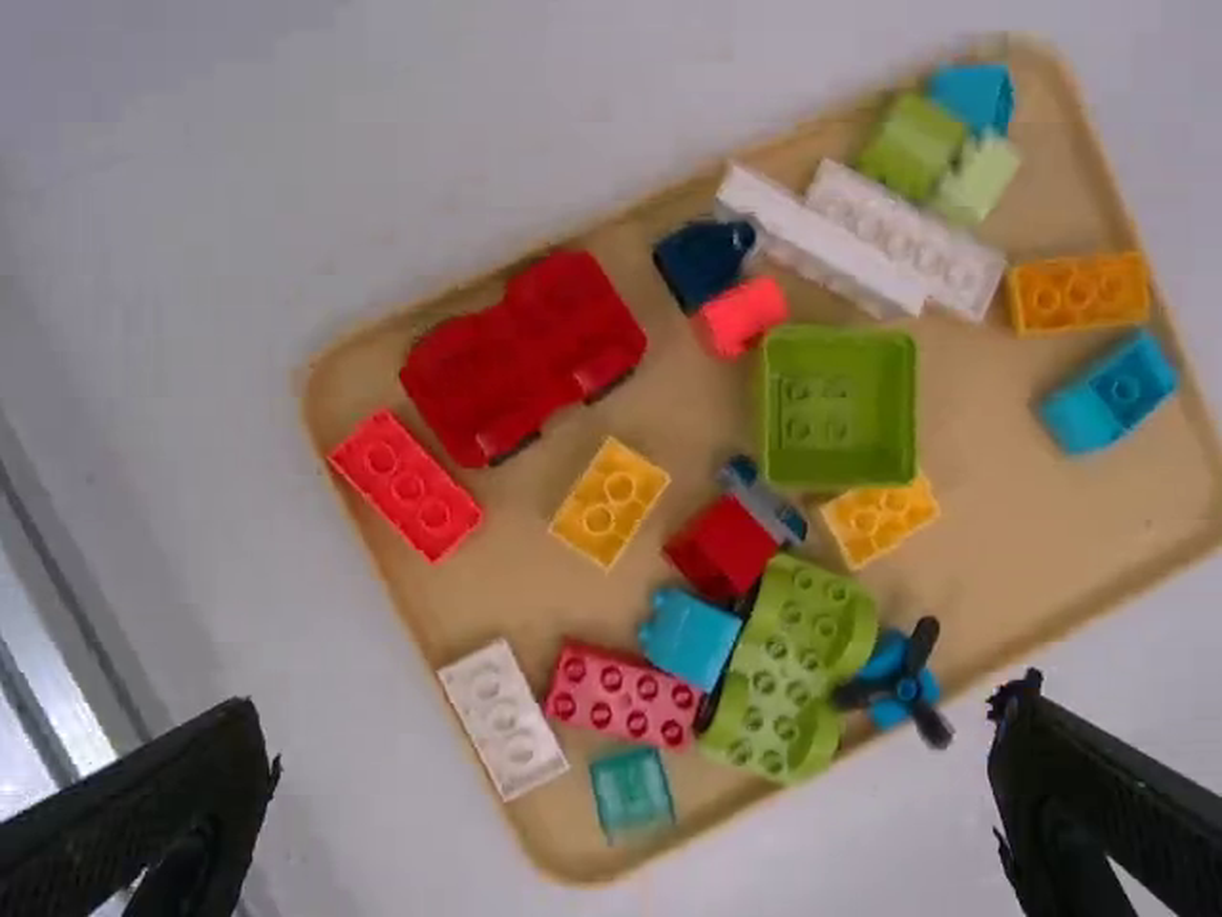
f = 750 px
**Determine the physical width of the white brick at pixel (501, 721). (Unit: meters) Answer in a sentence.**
The true width of the white brick at pixel (501, 721) is 0.033 metres.

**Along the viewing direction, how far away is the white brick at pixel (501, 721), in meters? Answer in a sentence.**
In this image, the depth of the white brick at pixel (501, 721) is roughly 0.319 metres.

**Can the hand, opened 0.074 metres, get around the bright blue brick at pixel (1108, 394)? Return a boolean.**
true

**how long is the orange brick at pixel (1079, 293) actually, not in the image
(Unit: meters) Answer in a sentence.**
The span of the orange brick at pixel (1079, 293) along its longest direction is 0.068 metres.

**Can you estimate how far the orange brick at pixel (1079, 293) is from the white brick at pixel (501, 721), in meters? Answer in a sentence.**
The white brick at pixel (501, 721) and the orange brick at pixel (1079, 293) are 0.320 metres apart.

